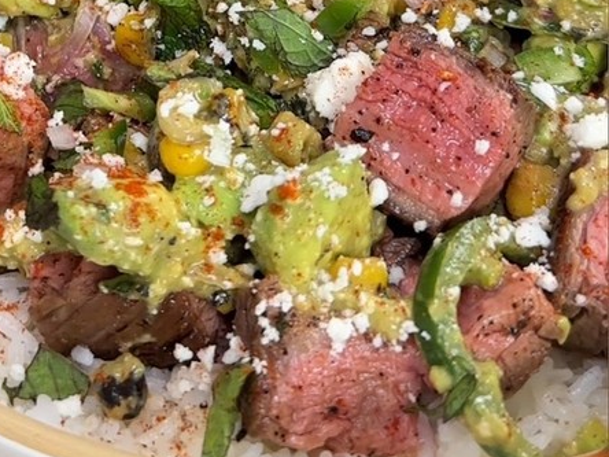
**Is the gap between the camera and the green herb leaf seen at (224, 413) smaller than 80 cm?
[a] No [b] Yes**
b

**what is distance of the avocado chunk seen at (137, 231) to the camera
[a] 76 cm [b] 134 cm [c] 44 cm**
c

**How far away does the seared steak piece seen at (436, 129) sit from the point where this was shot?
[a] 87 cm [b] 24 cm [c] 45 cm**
c

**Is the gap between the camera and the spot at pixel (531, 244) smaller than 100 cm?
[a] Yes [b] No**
a

